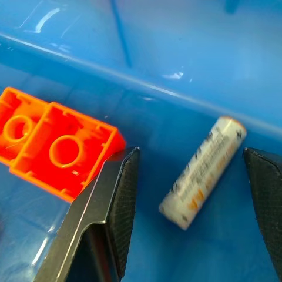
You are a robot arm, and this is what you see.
* **distance camera to the orange bricks at <48, 141>:** 0.106 m
* **the battery at <203, 171> camera depth:** 0.093 m
* **nearer item, the spot at pixel <32, 202> vs the spot at pixel <222, 245>:** the spot at pixel <222, 245>
* **more remote of the spot at pixel <210, 229> and the spot at pixel <23, 37>:** the spot at pixel <23, 37>
* **the battery at <203, 171> ↔ the orange bricks at <48, 141> distance:** 0.069 m
* **far object the spot at pixel <166, 52> vs the spot at pixel <8, 209>:** the spot at pixel <8, 209>
* **the spot at pixel <14, 240> depth from viewpoint:** 0.109 m
